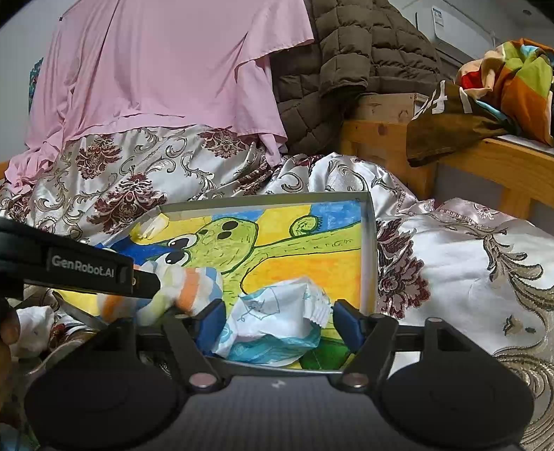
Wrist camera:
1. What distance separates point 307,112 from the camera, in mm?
Maybe 632 mm.
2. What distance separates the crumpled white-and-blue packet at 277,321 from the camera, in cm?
Maybe 12.6 cm.
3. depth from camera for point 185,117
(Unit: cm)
Roughly 75.7 cm.
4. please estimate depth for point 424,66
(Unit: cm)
Point 424,66 sits about 56.2 cm away.
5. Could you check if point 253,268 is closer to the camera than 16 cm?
nope
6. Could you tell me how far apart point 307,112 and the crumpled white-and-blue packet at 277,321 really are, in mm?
Approximately 617 mm.
